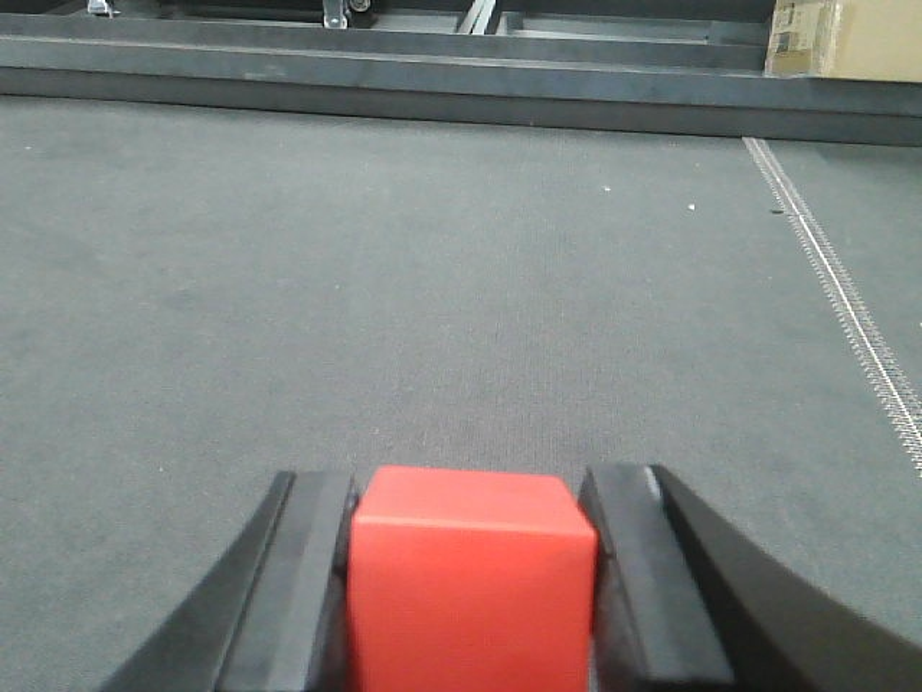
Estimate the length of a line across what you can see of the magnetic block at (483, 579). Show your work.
Actual span ≈ 3.2 cm
Edges: (349, 579), (592, 579)
Span in the image = 592 - 349 = 243 px
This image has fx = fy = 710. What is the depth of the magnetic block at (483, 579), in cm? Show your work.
Depth = focal length · actual span / span in the image = 710 · 3.2 / 243 = 9.3 cm
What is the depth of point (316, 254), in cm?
68.3
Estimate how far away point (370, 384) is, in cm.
53.3
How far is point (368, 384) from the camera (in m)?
0.53
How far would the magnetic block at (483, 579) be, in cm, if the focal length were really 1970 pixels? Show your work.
Depth = focal length · actual span / span in the image = 1970 · 3.2 / 243 = 25.9 cm
